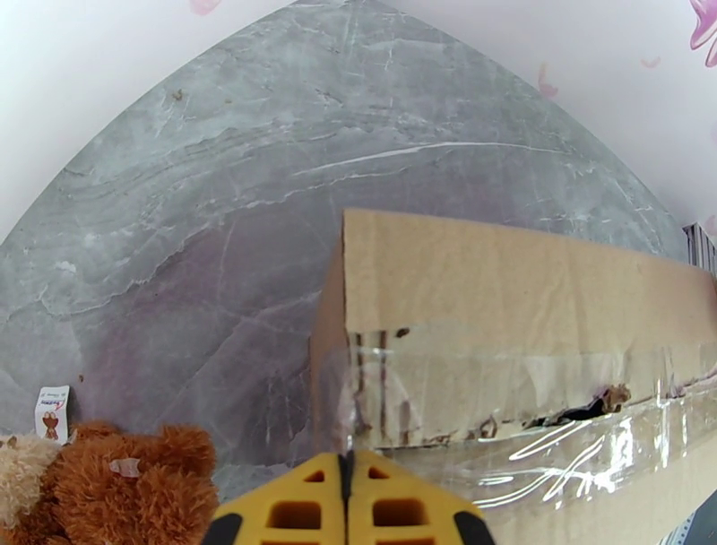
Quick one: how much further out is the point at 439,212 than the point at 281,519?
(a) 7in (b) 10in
b
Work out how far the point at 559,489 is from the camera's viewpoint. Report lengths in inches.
4in.
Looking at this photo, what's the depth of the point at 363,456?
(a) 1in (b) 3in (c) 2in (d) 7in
b
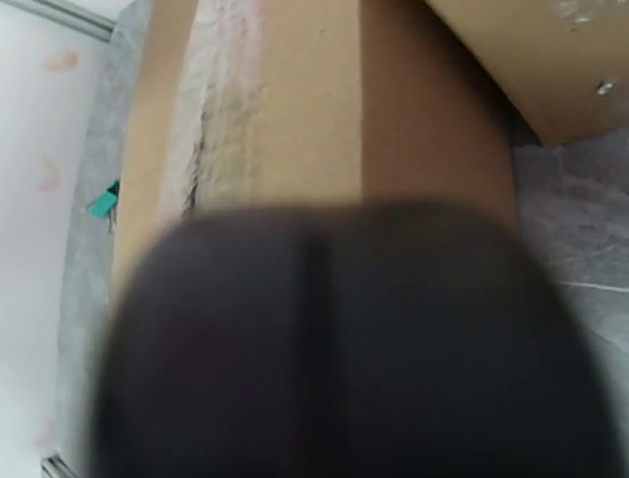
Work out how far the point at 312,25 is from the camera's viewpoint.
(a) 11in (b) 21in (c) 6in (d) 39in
c
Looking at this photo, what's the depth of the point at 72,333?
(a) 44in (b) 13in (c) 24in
c
